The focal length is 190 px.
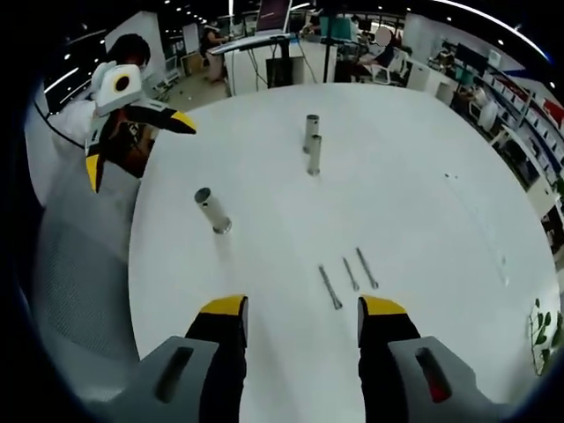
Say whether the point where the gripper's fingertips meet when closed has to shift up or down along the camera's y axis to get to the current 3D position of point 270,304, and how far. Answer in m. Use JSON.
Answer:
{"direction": "down", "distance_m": 0.030}

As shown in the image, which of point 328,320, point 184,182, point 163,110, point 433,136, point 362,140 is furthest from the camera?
point 433,136

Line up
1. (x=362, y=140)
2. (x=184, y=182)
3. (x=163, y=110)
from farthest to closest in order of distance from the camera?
(x=362, y=140) → (x=184, y=182) → (x=163, y=110)

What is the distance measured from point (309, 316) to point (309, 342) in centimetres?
2.8

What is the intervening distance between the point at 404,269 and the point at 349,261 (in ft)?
0.236

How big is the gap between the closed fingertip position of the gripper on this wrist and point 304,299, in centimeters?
5.8

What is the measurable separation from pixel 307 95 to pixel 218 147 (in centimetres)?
30.2

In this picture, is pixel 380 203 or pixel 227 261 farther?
pixel 380 203

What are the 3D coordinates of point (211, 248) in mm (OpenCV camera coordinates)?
(-99, 41, 208)

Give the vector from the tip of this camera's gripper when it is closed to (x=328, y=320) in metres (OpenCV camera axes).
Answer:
(0.031, 0.045, 0.039)

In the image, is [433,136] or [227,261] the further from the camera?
[433,136]

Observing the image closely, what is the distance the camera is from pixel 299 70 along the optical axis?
1.656 metres

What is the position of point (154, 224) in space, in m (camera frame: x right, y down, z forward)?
(-0.213, 0.014, 0.226)

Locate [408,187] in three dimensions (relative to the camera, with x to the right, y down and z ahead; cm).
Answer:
(18.6, -4.5, 25.9)

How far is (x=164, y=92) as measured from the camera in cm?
270.1

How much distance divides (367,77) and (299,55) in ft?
2.805

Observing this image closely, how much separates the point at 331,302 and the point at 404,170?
253mm

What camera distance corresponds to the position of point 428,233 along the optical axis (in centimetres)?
21.3

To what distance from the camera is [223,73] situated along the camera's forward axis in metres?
2.460

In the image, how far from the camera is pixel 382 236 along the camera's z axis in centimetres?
21.4

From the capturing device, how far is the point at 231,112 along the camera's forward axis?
0.397 metres

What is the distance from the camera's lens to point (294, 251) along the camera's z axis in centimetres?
20.6

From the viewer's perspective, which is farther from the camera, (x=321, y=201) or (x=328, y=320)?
(x=321, y=201)

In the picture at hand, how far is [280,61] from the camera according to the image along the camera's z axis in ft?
5.524

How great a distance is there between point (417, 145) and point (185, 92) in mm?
3897

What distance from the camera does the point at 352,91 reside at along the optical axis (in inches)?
19.03

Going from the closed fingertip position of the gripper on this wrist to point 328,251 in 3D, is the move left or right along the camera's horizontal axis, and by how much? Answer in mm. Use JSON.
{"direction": "right", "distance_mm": 35}
